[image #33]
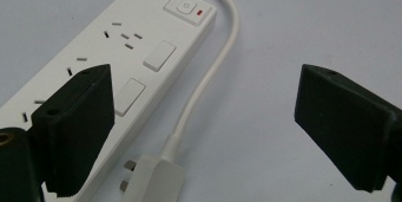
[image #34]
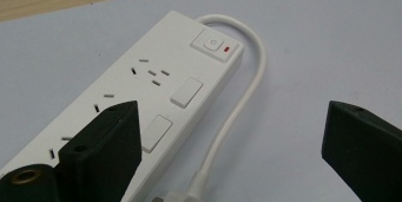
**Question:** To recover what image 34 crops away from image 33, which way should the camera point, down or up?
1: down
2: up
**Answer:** 1

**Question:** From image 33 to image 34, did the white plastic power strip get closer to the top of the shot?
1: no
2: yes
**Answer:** 1

